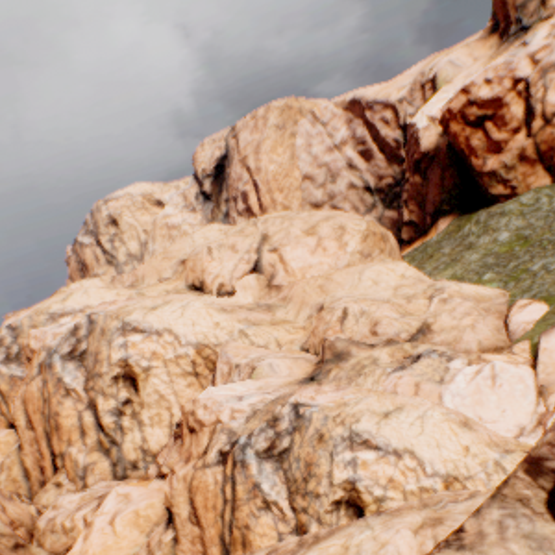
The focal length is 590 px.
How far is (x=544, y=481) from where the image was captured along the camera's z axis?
391 centimetres

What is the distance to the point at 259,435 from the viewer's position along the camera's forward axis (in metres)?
25.0

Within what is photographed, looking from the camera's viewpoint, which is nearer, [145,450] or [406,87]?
[145,450]

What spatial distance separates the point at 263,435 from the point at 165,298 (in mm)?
24965

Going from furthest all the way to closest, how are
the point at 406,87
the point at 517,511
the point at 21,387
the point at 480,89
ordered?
the point at 406,87, the point at 480,89, the point at 21,387, the point at 517,511

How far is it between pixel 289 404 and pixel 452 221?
4376 cm

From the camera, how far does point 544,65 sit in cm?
5386

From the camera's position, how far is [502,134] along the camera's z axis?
57.8 m

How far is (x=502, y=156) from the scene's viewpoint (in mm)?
57512

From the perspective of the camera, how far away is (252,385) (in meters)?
36.4

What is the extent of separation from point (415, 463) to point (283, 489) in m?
5.55

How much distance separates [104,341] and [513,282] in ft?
98.6

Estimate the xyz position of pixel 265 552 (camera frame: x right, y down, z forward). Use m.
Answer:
(-0.19, 4.11, 8.24)

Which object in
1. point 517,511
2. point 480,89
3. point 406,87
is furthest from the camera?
point 406,87

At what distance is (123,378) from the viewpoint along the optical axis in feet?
143

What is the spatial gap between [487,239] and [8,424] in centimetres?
4830

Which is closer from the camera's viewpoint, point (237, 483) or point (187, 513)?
point (237, 483)

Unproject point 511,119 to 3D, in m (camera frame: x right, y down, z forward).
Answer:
(21.32, -13.69, 56.85)

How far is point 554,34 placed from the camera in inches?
2186

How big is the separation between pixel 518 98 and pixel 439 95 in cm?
1817

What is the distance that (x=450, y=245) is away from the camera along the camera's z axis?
57.3 metres

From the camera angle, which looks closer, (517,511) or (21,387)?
(517,511)

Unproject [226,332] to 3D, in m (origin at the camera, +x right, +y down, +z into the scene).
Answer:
(-3.81, 4.42, 44.92)
